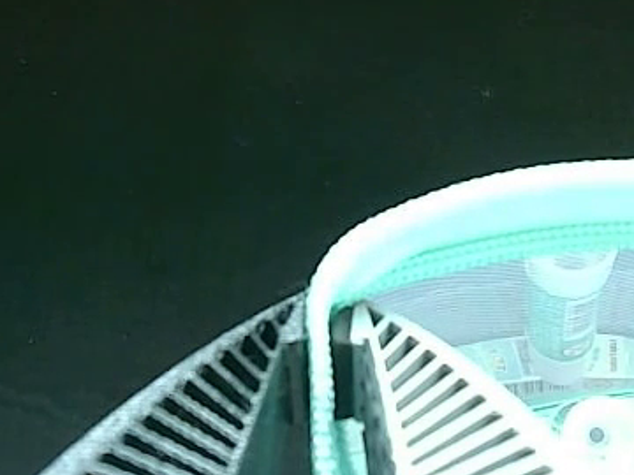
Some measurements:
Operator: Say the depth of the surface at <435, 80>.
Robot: ~12.2 inches.
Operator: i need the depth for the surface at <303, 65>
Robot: ~12.4 inches.
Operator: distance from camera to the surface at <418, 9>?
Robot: ~12.3 inches.
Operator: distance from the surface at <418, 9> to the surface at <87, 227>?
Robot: ~6.0 inches.
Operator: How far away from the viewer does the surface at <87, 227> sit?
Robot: ~12.2 inches.
